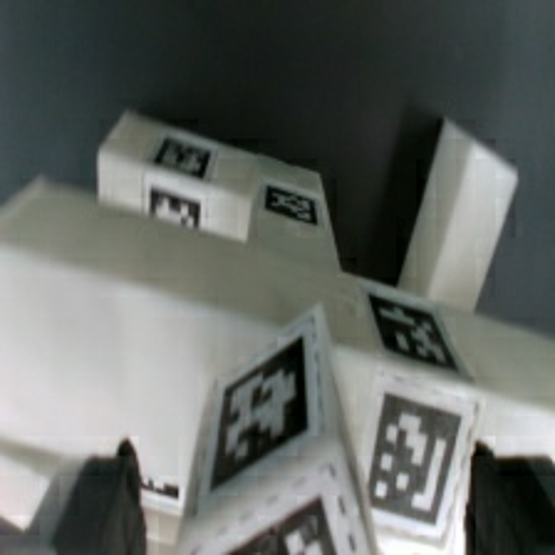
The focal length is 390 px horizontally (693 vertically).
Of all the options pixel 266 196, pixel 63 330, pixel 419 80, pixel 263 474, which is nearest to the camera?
pixel 263 474

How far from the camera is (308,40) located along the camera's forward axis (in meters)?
0.17

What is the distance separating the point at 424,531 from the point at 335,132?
0.345 feet

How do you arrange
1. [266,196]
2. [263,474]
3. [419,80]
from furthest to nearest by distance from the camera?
1. [419,80]
2. [266,196]
3. [263,474]

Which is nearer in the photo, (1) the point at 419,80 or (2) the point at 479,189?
(2) the point at 479,189

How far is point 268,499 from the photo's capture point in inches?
2.39

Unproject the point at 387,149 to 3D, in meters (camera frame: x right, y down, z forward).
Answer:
(0.048, -0.031, 0.177)

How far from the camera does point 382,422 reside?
92 mm

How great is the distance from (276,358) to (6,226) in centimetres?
6.2

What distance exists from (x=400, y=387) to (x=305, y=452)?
0.124ft

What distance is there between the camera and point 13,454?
93 millimetres

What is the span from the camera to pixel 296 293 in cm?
9.8

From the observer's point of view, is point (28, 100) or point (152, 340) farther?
point (28, 100)

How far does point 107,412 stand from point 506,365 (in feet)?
0.33

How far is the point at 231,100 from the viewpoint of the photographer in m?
0.17

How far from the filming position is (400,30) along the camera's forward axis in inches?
6.57

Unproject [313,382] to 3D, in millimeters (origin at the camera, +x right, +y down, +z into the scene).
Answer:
(6, 11, 70)

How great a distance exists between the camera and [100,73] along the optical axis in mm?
172

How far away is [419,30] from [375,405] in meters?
0.11

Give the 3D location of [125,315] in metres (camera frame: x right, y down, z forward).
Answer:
(-0.034, 0.005, 0.085)

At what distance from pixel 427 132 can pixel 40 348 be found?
0.508 ft

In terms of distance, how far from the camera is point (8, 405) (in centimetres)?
9.0

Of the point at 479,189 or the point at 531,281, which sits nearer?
the point at 479,189
